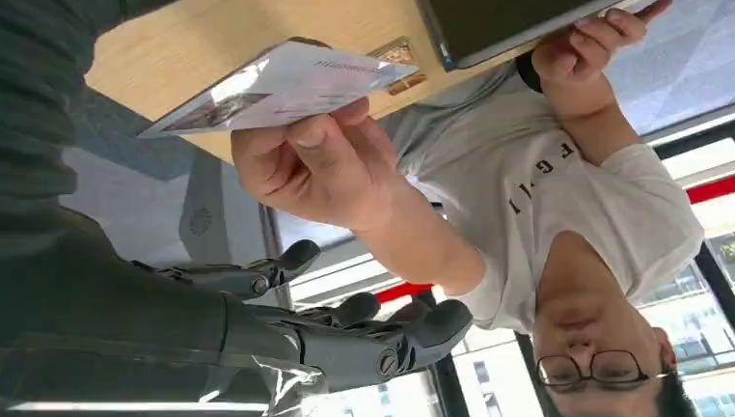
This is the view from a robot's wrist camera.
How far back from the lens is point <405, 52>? 0.510 metres
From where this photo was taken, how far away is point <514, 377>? 3.199 metres
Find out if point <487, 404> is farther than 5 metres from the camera no
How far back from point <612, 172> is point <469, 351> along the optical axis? 2.682 metres
